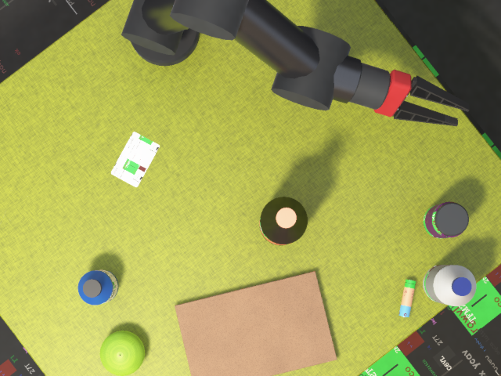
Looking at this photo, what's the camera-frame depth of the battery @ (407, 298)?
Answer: 1.83 m
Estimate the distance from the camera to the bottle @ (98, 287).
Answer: 1.73 m
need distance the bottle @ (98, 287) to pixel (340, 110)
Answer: 0.53 m
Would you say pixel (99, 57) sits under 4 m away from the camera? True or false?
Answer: true
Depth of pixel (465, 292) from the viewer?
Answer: 1.67 m
